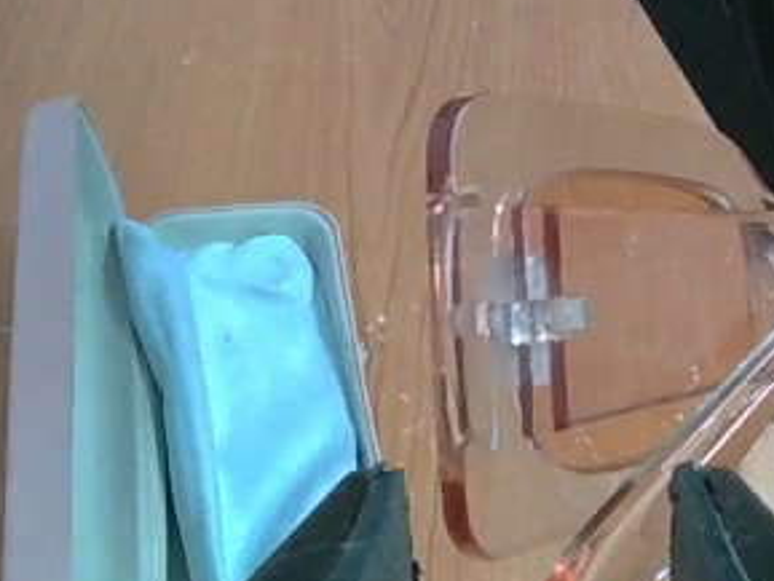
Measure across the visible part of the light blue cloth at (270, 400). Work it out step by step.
Real size ≈ 5.7 cm
Edge pixels: (163, 423), (341, 385)
Size in the image = √((341 - 163)² + (423 - 385)²) = 182 px
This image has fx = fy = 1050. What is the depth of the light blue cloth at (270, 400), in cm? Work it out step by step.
Depth = focal length × real size / size in the image = 1050 × 5.7 / 182 = 32.9 cm
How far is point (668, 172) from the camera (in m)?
0.124
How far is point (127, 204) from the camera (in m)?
0.376
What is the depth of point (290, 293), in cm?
35.9
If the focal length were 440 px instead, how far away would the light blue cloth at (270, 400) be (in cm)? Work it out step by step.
Depth = focal length × real size / size in the image = 440 × 5.7 / 182 = 13.8 cm
